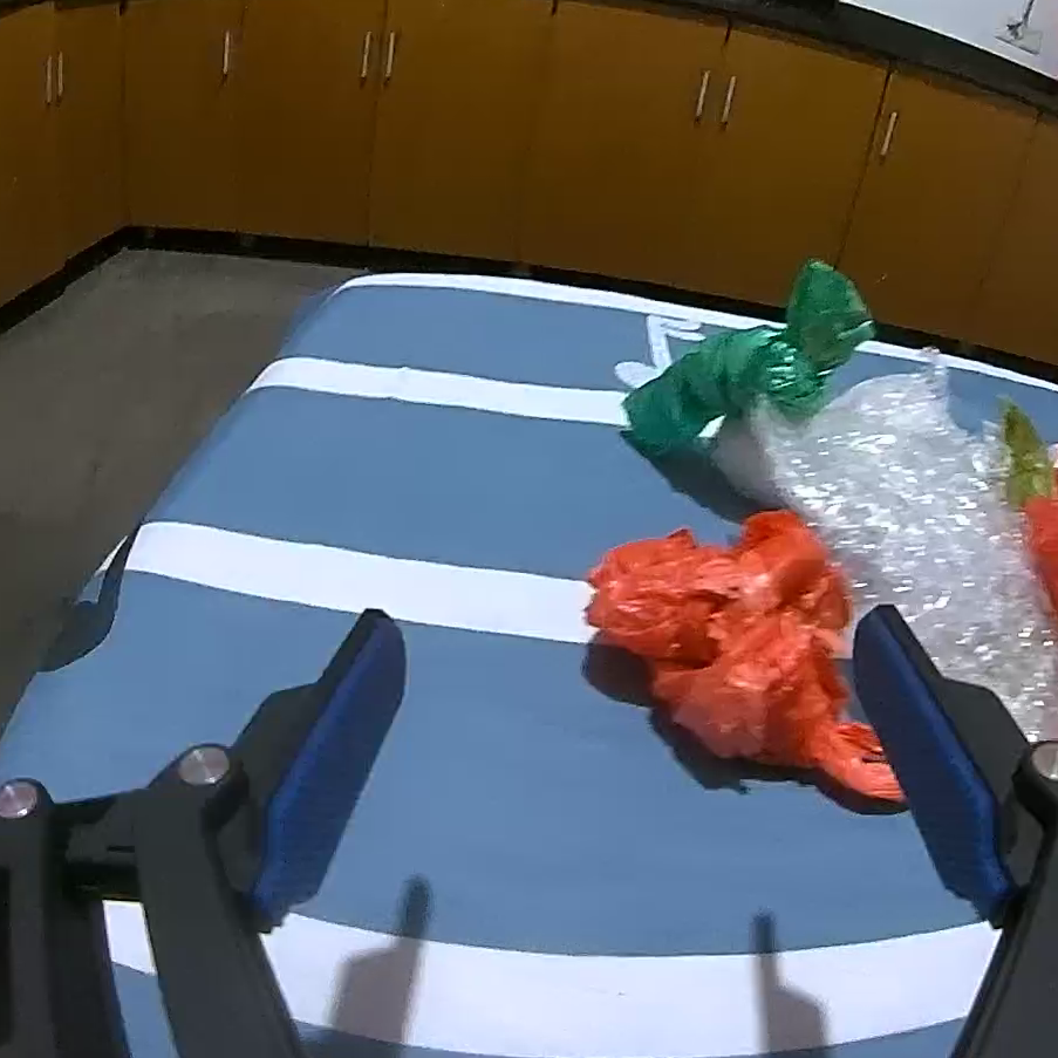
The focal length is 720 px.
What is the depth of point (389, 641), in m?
0.104
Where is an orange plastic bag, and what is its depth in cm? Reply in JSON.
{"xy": [737, 633], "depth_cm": 18.8}
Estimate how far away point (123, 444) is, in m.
1.024
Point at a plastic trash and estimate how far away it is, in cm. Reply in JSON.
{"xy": [737, 368], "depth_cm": 27.1}
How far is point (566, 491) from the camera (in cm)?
29.1
